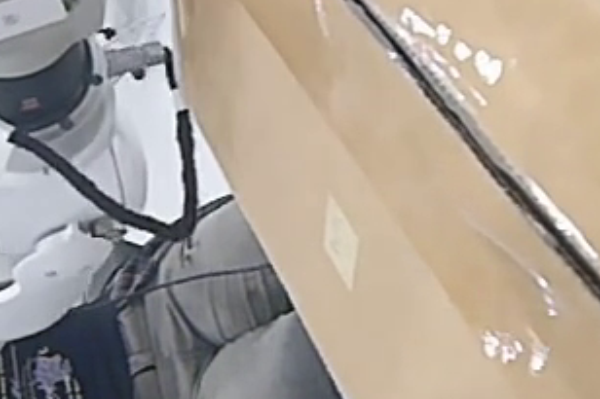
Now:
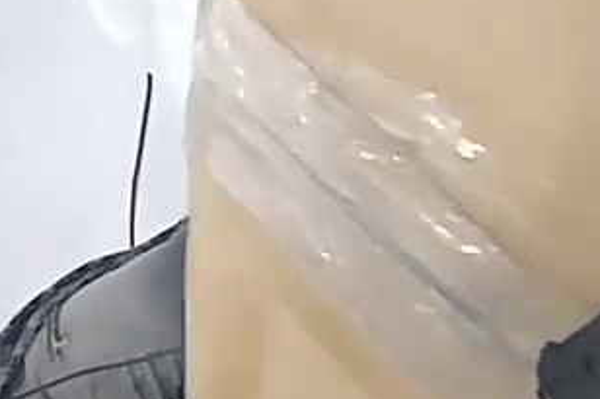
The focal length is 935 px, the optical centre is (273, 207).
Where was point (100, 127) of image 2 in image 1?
hidden
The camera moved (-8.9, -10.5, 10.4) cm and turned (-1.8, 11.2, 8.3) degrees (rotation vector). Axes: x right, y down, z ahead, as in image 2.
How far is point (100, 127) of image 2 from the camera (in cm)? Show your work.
Same point in image 1: hidden, so can't triangulate
Depth by eye ≈ 222.1 cm
